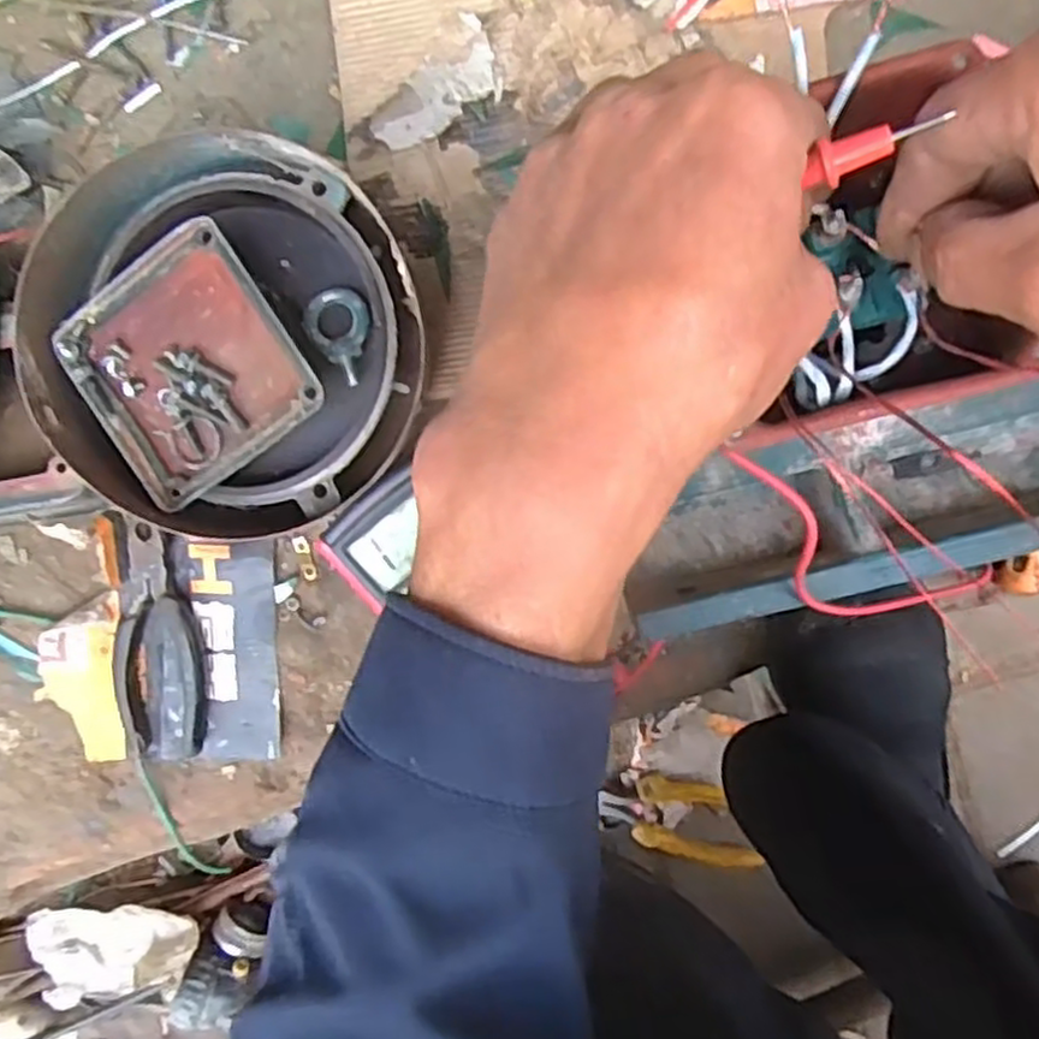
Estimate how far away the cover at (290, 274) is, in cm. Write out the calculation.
Edge pixels: (13, 336), (426, 336)
Physical size ≈ 21.5 cm
Apparent size = 426 - 13 = 413 px
Focal length ≈ 840 px
Distance = focal length · physical size / apparent size = 840 · 21.5 / 413 = 43.7 cm
